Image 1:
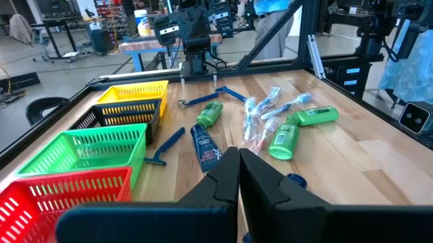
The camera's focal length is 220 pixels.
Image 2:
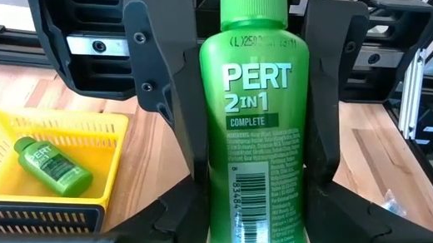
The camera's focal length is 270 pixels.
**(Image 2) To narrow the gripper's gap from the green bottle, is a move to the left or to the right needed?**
left

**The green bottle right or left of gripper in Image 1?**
right

